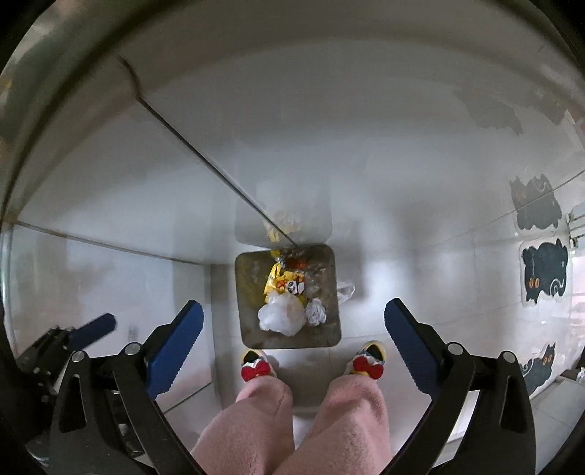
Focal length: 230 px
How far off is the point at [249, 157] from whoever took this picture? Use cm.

13

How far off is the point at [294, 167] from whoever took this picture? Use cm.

14

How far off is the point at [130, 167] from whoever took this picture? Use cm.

11

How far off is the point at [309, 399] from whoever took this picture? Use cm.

67

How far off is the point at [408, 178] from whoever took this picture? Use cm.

15

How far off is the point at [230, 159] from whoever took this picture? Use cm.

13

